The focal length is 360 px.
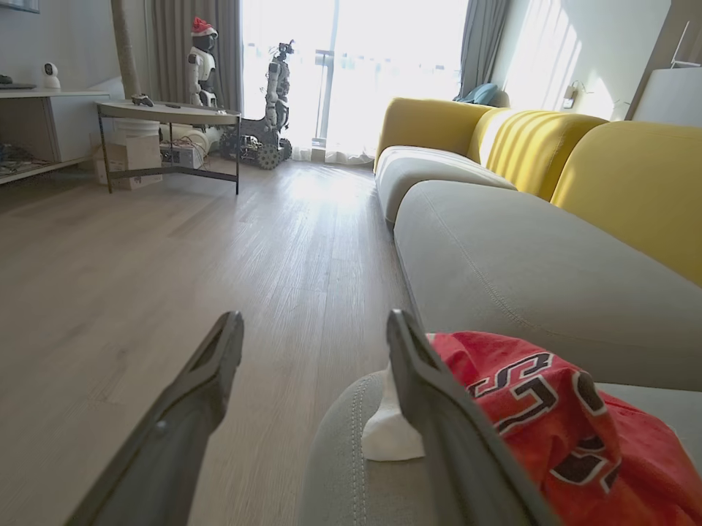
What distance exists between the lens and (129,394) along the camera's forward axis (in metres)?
0.756

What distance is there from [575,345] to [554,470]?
425 millimetres

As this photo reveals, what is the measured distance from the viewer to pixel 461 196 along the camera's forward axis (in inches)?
51.73

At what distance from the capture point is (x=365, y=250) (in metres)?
1.744

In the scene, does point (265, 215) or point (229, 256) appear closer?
point (229, 256)

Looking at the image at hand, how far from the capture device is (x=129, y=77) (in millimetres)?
2468

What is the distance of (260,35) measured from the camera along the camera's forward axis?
11.695 ft

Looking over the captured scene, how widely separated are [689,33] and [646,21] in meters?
0.184

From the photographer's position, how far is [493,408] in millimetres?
253

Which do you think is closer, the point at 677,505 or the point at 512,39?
the point at 677,505

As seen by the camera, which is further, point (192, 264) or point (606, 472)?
point (192, 264)

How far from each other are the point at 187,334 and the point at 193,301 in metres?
0.177

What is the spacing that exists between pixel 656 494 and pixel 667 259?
101.1cm

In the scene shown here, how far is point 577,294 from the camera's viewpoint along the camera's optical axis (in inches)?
27.04

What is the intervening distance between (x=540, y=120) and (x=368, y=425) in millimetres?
1923

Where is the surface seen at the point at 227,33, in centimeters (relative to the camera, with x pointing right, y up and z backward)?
(-117.8, 220.5, -336.3)

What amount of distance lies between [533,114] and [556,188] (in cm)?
62.1

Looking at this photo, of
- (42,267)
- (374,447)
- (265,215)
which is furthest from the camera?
(265,215)

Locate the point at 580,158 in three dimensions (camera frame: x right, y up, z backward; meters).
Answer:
(0.871, 0.399, -1.488)

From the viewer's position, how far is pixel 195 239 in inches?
61.91

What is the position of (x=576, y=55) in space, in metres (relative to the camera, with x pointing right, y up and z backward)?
(1.313, 1.214, -2.249)

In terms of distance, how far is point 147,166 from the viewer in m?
2.205

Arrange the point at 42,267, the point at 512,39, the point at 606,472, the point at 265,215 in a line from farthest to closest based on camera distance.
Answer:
the point at 512,39
the point at 265,215
the point at 42,267
the point at 606,472
